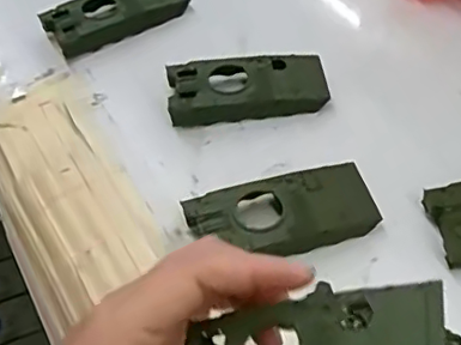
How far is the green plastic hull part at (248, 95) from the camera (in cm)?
45.3
